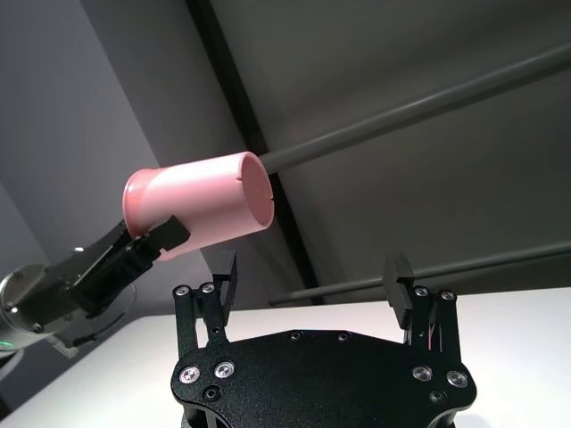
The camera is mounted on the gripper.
| more remote of the point at column 423, row 407 and the point at column 201, row 156 | point at column 201, row 156 |
| shallower of the point at column 476, row 109 and the point at column 382, row 310 | point at column 382, row 310 |
| lens-to-point at column 431, row 167 distance (cm) | 84 |
| the point at column 164, row 391 depth (cm) | 51 |
| line length the point at column 201, row 156 to the point at column 476, row 109 (cm) | 62 |
| the point at column 45, row 288 depth value (cm) | 25 |
